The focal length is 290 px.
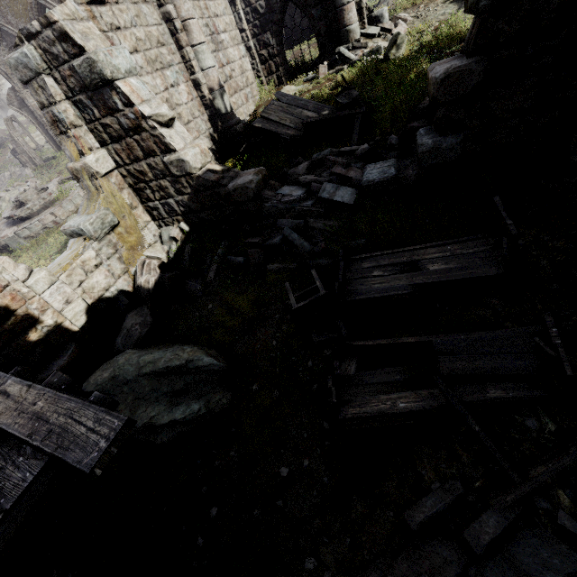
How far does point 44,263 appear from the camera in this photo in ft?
36.9

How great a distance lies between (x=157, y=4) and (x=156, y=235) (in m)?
6.70

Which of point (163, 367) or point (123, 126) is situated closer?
point (163, 367)

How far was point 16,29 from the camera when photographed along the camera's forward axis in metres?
19.7

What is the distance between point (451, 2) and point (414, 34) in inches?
97.5

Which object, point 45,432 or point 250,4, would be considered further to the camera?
point 250,4

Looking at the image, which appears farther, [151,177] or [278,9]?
[278,9]

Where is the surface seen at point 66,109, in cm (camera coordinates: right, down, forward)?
(-451, -363, 586)

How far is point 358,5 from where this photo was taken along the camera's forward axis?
35.3ft

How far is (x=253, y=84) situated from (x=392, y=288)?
1322 cm

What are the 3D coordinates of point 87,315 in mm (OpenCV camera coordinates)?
(-4081, 557, 5844)

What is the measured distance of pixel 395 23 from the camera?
442 inches

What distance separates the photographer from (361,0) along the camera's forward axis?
10625mm

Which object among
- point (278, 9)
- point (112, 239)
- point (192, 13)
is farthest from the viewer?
point (278, 9)

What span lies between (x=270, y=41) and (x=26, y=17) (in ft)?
63.3

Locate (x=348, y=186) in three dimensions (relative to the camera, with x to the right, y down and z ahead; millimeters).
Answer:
(1239, -2114, 5961)

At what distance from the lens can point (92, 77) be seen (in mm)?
5391

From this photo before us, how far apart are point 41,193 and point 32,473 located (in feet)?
64.3

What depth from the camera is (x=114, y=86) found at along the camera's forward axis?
5.47 metres

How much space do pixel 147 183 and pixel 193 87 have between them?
482cm

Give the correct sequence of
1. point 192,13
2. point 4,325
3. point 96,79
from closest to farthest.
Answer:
1. point 4,325
2. point 96,79
3. point 192,13

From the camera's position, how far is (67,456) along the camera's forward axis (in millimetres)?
2008

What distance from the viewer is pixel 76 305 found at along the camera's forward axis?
567cm
